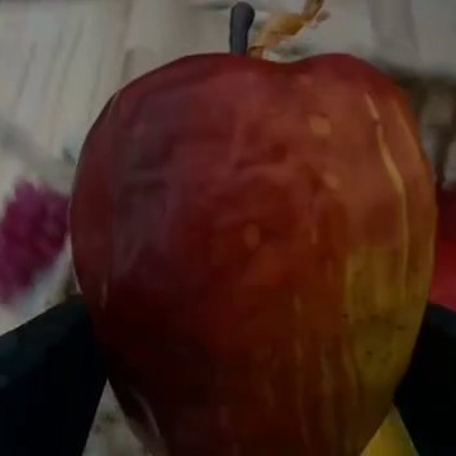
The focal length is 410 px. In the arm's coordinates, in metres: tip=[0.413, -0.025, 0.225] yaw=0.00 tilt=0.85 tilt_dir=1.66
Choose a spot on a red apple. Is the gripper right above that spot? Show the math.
Red apple: at (260, 241)
Spot straight below the gripper: (248, 304)
Error right in the picture ≈ 0.003 m
Error up in the picture ≈ -0.007 m (measured in the arm's xy plane; from this camera angle, the point appears above the landing spot)
Picture right, in the arm's axes = (cos(yaw), sin(yaw)) = (cos(0.00), sin(0.00)) = (1.000, 0.000)
Picture up, in the arm's axes = (-sin(yaw), cos(yaw)) = (0.000, 1.000)
Move = error right · picture right + error up · picture up = 0.003 · (1.000, 0.000) + (-0.007) · (0.000, 1.000) = (0.003, -0.007) m
Goal = tip + move = (0.413, -0.025) + (0.003, -0.007) = (0.416, -0.032) m
Distance to move = √(0.003² + (-0.007)²) = 0.008 m
Lined up (within 0.02 m)? 0.008 < 0.02, so yes
